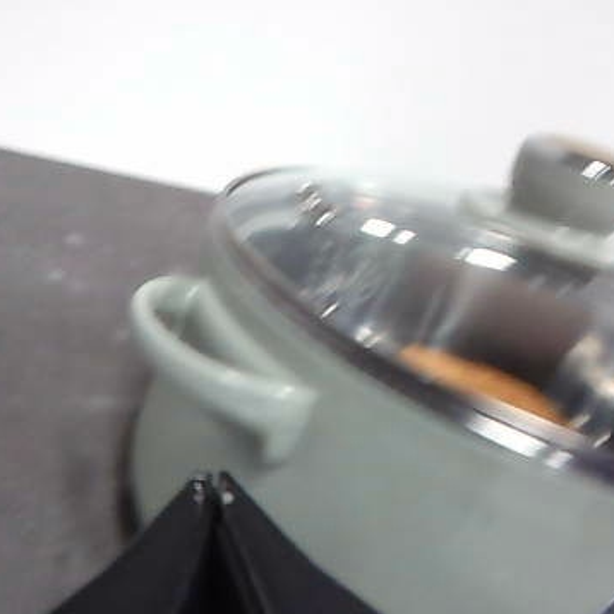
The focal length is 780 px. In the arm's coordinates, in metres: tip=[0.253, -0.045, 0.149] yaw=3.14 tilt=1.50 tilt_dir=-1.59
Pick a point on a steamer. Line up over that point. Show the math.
Steamer: at (388, 494)
Where the gripper would land: below the picture
Gap right in the picture ≈ 0.064 m
Gap up in the picture ≈ 0.077 m
Picture right, in the arm's axes = (cos(yaw), sin(yaw)) = (cos(3.14), sin(3.14)) = (-1.000, 0.002)
Picture up, in the arm's axes = (-sin(yaw), cos(yaw)) = (-0.002, -1.000)
Move = gap right × picture right + gap up × picture up = 0.064 × (-1.000, 0.002) + 0.077 × (-0.002, -1.000) = (-0.064, -0.077) m
New position = tip + move = (0.253, -0.045) + (-0.064, -0.077) = (0.189, -0.122) m
Distance to move = √((-0.064)² + (-0.077)²) = 0.100 m
Lined up before moving (within 0.02 m)? 0.100 ≥ 0.02, so no
